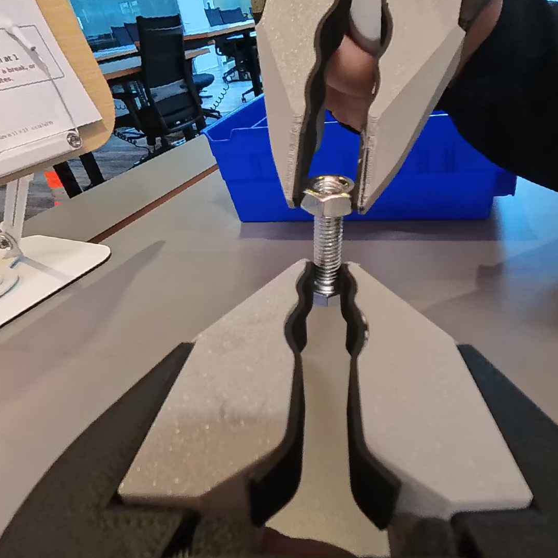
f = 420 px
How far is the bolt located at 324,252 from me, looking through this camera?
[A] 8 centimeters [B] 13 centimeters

B

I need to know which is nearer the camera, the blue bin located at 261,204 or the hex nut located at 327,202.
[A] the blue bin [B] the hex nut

B

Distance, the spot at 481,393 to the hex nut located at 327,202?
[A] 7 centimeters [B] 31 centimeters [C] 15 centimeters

A

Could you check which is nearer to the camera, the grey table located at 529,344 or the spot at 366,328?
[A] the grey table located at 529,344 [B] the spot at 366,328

B

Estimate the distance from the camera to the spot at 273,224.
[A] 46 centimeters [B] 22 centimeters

A

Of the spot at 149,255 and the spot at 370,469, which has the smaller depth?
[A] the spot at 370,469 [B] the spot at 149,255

A

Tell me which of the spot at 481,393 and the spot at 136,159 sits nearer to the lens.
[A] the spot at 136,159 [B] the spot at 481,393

B

